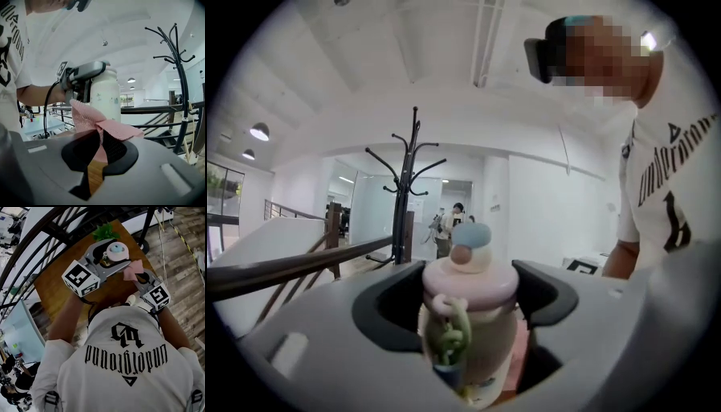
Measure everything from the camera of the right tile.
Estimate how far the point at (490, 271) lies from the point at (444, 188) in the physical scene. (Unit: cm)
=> Somewhere around 370.4 centimeters.
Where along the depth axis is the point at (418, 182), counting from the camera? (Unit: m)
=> Estimated at 3.413 meters.
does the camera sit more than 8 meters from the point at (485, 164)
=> No.
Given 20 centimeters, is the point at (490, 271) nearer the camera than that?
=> Yes.
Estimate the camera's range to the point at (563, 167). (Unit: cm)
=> That's 157.5 centimeters.
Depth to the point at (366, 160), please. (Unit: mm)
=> Depth: 3048 millimeters.
